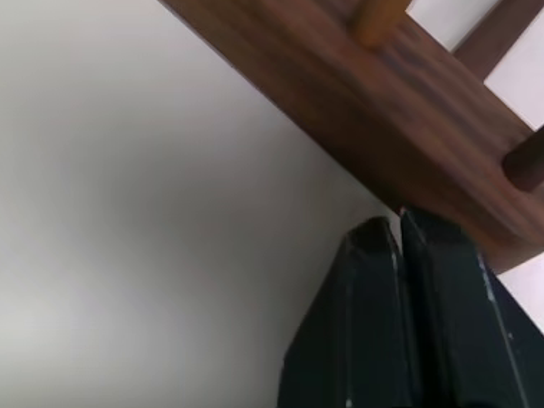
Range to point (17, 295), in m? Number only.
0.091
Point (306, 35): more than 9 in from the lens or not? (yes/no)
no
